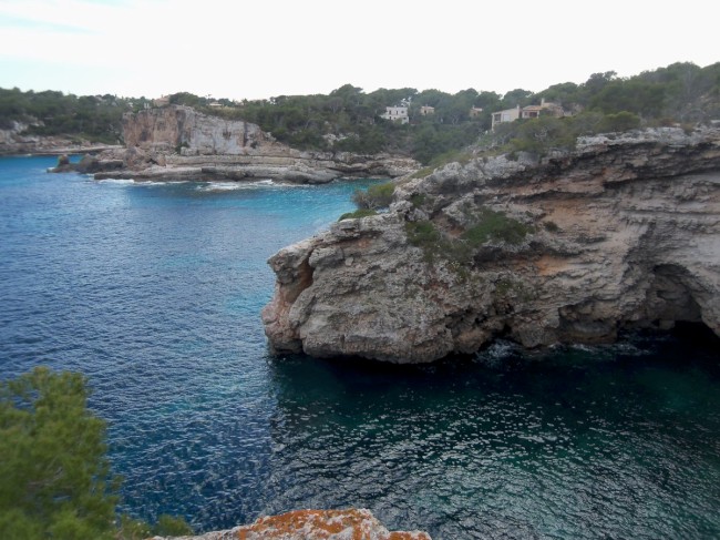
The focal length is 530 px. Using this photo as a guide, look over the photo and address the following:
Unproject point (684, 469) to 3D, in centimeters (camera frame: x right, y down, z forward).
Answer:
(1322, 813, 2153)

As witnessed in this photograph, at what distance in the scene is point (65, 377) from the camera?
36.9 ft

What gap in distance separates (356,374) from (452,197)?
13833 mm

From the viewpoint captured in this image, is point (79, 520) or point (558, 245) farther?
point (558, 245)

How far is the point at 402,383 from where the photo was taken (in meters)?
29.0

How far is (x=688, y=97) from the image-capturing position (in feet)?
148

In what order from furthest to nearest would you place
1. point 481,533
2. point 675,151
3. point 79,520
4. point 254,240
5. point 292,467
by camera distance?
point 254,240 → point 675,151 → point 292,467 → point 481,533 → point 79,520

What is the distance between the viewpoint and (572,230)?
34031mm

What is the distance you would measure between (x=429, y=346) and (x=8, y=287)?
1378 inches

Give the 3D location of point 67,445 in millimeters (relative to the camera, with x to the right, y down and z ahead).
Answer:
(-5507, 3290, 9922)

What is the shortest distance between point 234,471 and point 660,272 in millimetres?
28680

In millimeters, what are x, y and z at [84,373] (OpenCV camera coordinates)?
(-15261, 5711, 29266)

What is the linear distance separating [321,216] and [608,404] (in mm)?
51289

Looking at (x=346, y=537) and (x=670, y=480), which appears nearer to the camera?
(x=346, y=537)

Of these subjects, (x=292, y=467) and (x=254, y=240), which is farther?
(x=254, y=240)

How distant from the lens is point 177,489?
20672 mm

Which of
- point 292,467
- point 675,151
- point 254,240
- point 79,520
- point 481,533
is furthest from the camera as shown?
point 254,240

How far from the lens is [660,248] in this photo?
108ft

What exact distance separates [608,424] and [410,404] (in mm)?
9347

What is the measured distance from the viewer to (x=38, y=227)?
2549 inches

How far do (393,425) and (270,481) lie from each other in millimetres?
6524

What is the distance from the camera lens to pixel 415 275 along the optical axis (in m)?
31.9

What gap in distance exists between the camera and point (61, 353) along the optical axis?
31.5m
